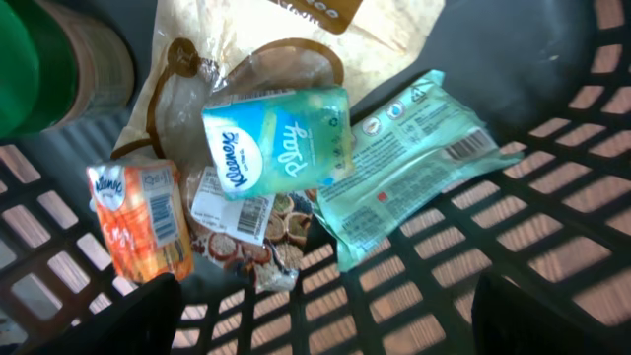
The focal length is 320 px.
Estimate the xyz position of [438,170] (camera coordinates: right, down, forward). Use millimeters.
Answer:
(71, -5, 188)

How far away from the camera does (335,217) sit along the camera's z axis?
197mm

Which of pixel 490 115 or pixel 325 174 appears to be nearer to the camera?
pixel 325 174

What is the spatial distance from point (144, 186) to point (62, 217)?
84 mm

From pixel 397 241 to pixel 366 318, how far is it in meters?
0.052

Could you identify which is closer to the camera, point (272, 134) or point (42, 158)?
point (272, 134)

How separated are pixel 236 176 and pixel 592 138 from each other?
0.655 ft

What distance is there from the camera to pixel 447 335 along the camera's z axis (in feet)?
0.430

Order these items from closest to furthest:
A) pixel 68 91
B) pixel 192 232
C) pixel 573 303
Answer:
pixel 573 303
pixel 68 91
pixel 192 232

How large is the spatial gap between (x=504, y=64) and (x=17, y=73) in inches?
10.62

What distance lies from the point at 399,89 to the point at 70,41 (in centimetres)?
18.7

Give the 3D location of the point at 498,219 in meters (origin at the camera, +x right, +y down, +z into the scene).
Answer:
(0.096, 0.022, 0.168)

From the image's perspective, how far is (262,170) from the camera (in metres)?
0.169

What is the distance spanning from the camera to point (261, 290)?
8.83 inches

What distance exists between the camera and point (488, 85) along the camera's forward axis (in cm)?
22.3

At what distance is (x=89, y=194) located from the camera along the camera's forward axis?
226 mm

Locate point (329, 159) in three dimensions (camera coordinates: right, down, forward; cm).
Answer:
(0.7, -1.0, 17.2)

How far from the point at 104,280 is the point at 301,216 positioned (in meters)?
0.145

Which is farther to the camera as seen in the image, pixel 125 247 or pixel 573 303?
pixel 125 247

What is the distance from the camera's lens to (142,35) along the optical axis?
20.2 cm

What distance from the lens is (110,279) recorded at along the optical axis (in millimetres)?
222

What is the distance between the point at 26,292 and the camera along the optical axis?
17.6 cm

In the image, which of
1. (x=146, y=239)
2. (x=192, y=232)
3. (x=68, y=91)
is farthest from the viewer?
(x=192, y=232)
